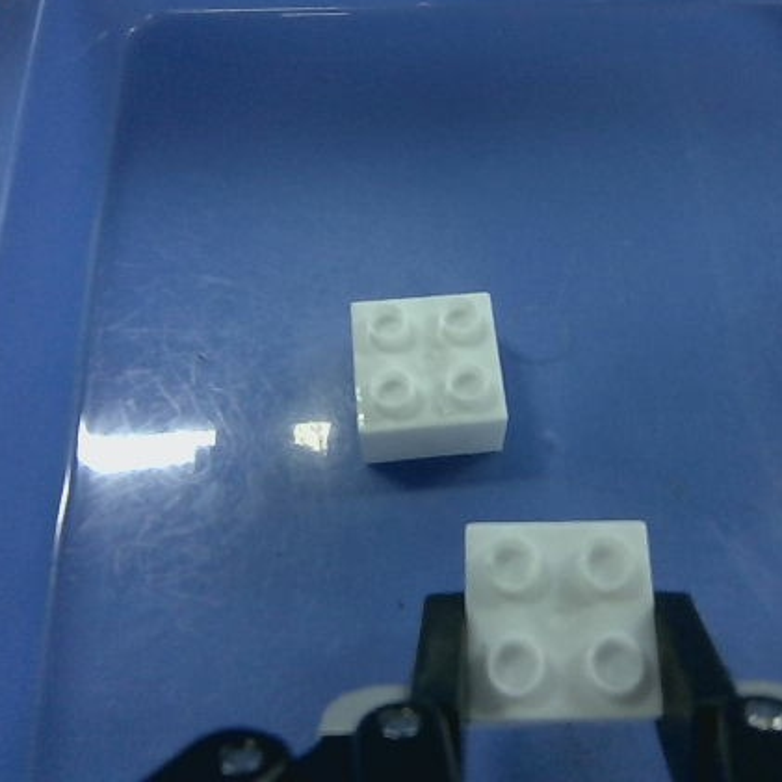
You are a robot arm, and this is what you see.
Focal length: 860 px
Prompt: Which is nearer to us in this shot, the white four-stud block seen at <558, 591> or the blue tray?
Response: white four-stud block

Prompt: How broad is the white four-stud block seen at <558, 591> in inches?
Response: 1.2

